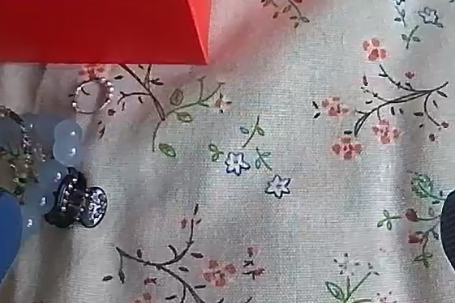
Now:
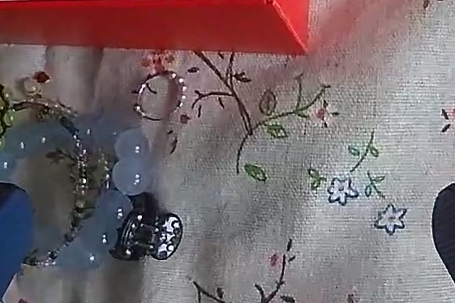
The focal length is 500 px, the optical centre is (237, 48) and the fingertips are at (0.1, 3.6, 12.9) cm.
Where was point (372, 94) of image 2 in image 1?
[257, 88]
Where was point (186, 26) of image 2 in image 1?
[116, 38]
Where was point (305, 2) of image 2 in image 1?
[207, 25]
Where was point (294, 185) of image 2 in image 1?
[198, 159]
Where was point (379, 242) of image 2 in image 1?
[270, 205]
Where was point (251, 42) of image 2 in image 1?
[165, 52]
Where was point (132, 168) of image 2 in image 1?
[68, 145]
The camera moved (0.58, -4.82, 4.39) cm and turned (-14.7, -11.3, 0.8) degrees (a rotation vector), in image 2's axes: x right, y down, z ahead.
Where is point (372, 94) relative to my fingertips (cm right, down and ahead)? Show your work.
Match in image 1: (257, 88)
Lens distortion: small
Corrected for the turn = (257, 88) rotated by (14.7, 11.3, -0.8) degrees = (359, -43)
Parallax in y = -43 - 94 = -137 px
Pixels from centre = -43 - 48 = -91 px
Depth = (focal length * move down - pixels from centre * move ahead) / parallax = (500 * (-4.82) - (-91) * 4.39) / (-137) = (-2410 - (-399.49)) / (-137) = -2010.51 / (-137) = 14.7 cm
Right of the camera = (x - centre x) * depth / focal length = (372 - 237) * 14.7 / 500 = 4.0 cm
Down from the camera = (y - centre y) * depth / focal length = (94 - 48) * 14.7 / 500 = 1.4 cm
Offset = (right, down, depth) - fingertips = (4.0, 1.4, 14.7) - (0.1, 3.6, 12.9) = (3.9, -2.2, 1.8) cm
If I closed now, would that point be between the fingertips? no
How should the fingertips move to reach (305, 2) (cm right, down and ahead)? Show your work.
Match in image 1: (207, 25)
Lens distortion: small
Corrected for the turn = (207, 25) rotated by (14.7, 11.3, -0.8) degrees = (306, -109)
Parallax in y = -109 - 2 = -111 px
Pixels from centre = -109 - 48 = -157 px
Depth = (focal length * move down - pixels from centre * move ahead) / parallax = (500 * (-4.82) - (-157) * 4.39) / (-111) = (-2410 - (-689.23)) / (-111) = -1720.77 / (-111) = 15.5 cm
Right of the camera = (x - centre x) * depth / focal length = (305 - 237) * 15.5 / 500 = 2.1 cm
Down from the camera = (y - centre y) * depth / focal length = (2 - 48) * 15.5 / 500 = -1.4 cm
Offset = (right, down, depth) - fingertips = (2.1, -1.4, 15.5) - (0.1, 3.6, 12.9) = (2.0, -5.0, 2.6) cm
If I closed now, would that point be between the fingertips? no
